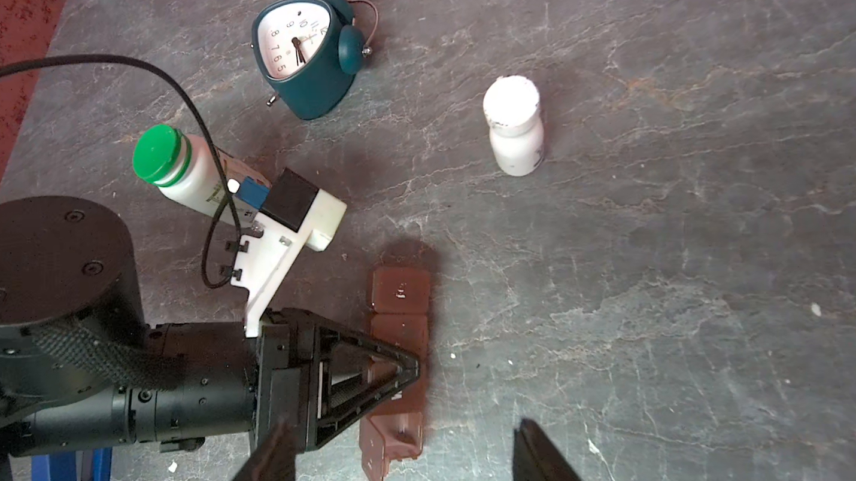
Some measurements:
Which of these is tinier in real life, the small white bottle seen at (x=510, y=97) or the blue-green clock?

the small white bottle

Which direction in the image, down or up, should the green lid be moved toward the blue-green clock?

up

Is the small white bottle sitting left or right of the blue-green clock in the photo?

right

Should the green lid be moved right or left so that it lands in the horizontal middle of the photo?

right

